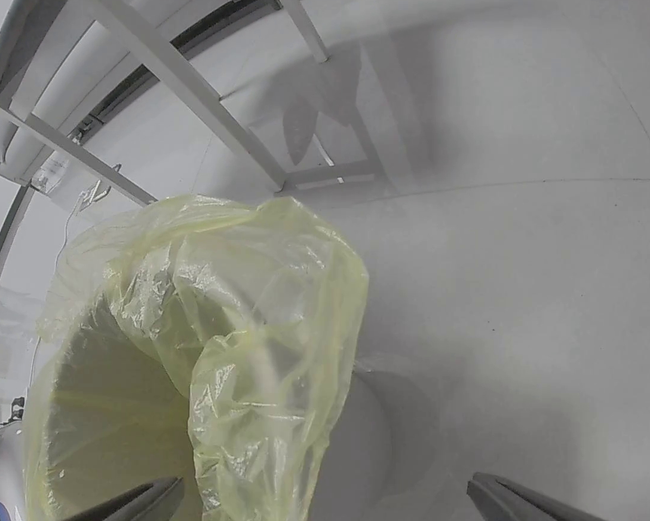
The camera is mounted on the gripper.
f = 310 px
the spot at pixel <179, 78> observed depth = 13.0 inches
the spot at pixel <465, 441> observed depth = 9.6 inches
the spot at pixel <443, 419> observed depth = 10.4 inches
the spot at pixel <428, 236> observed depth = 14.2 inches
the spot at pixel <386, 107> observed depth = 19.7 inches
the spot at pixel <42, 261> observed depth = 45.0 inches
